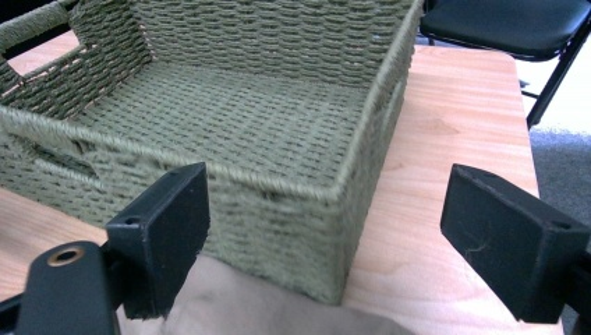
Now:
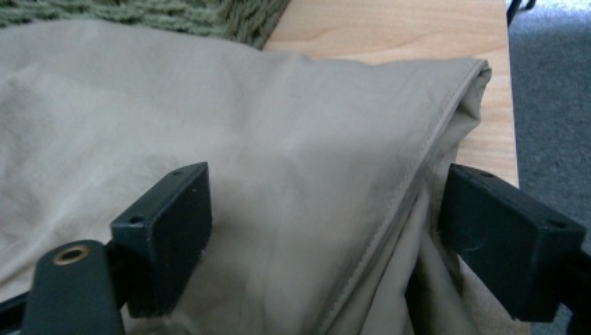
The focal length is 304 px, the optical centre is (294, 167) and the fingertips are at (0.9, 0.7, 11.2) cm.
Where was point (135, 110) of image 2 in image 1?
out of view
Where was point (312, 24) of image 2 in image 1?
[387, 253]
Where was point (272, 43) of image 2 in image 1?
[354, 271]
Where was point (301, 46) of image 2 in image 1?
[381, 281]
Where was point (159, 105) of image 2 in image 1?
out of view
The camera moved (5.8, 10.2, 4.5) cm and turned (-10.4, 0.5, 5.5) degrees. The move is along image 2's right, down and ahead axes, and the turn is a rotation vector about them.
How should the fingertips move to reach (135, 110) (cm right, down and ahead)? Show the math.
In image 1: out of view, so can't triangulate
Estimated depth ≈ 11.7 cm
Right of the camera = (x - centre x) × depth / focal length = (135 - 294) × 11.7 / 304 = -6.1 cm
Down from the camera = (y - centre y) × depth / focal length = (110 - 167) × 11.7 / 304 = -2.2 cm
From the fingertips = (right, down, depth) - fingertips = (-6.1, -2.2, 11.7) - (0.9, 0.7, 11.2) = (-7.0, -2.9, 0.5) cm
Between the fingers? no
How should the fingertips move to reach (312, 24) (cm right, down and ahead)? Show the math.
In image 1: (387, 253)
Lens distortion: small
Without the rotation = (387, 253) rotated by (10.4, -0.5, -5.5) degrees = (386, 187)
Parallax in y = 187 - 24 = 163 px
Pixels from centre = 187 - 167 = 20 px
Depth = (focal length × move down - pixels from centre × move ahead) / parallax = (304 × 10.2 - 20 × 4.5) / 163 = (3100.8 - 90) / 163 = 3010.8 / 163 = 18.5 cm
Right of the camera = (x - centre x) × depth / focal length = (312 - 294) × 18.5 / 304 = 1.1 cm
Down from the camera = (y - centre y) × depth / focal length = (24 - 167) × 18.5 / 304 = -8.7 cm
From the fingertips = (right, down, depth) - fingertips = (1.1, -8.7, 18.5) - (0.9, 0.7, 11.2) = (0.2, -9.4, 7.3) cm
Between the fingers? no
